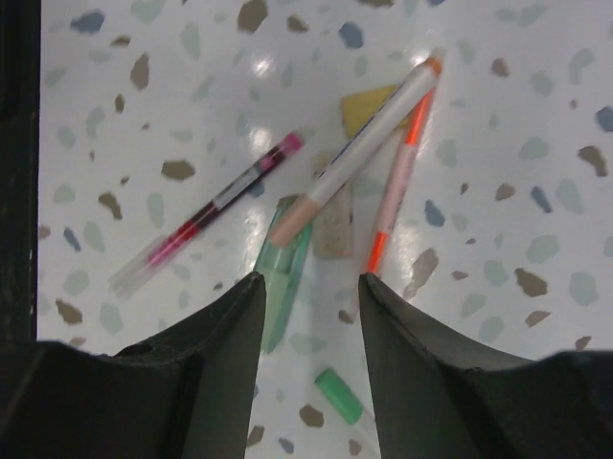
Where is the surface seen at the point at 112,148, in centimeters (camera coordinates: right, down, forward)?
(-12.1, -5.2, 22.5)

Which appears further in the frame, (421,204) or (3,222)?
(3,222)

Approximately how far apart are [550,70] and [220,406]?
0.226 metres

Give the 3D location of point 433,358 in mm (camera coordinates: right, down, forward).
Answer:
(21, 22, 66)

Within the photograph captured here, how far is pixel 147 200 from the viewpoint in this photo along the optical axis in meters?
0.225

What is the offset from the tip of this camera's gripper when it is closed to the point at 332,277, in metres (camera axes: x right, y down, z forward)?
(0.012, 0.007, 0.067)

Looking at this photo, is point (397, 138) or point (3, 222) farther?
point (3, 222)

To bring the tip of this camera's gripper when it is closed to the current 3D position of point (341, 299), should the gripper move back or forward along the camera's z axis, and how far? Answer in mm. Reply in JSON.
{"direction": "forward", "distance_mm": 68}

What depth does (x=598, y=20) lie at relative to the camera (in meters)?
0.195

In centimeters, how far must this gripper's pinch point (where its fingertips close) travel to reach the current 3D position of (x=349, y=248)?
5.9

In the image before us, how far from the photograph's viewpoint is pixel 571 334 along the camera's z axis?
20.6 cm

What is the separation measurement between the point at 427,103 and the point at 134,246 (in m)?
0.188

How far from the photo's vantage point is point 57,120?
8.94 inches

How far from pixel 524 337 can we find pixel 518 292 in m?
0.026

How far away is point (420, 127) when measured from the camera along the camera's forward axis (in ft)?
0.658

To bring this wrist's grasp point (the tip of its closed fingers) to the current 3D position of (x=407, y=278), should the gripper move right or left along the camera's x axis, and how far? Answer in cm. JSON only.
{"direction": "right", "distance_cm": 5.4}

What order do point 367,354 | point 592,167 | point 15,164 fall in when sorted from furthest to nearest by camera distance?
point 15,164 → point 592,167 → point 367,354

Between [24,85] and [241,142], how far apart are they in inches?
5.45

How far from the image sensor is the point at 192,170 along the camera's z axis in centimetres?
22.1

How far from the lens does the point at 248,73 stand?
0.704ft

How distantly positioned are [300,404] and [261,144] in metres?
0.155

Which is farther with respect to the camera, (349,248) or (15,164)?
(15,164)

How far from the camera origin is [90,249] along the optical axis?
0.754 ft

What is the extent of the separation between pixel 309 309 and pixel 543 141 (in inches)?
6.24

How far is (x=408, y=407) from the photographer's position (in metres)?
0.073

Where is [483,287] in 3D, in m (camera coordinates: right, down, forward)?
(0.094, 0.029, 0.209)

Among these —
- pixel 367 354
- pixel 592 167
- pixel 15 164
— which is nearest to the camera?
pixel 367 354
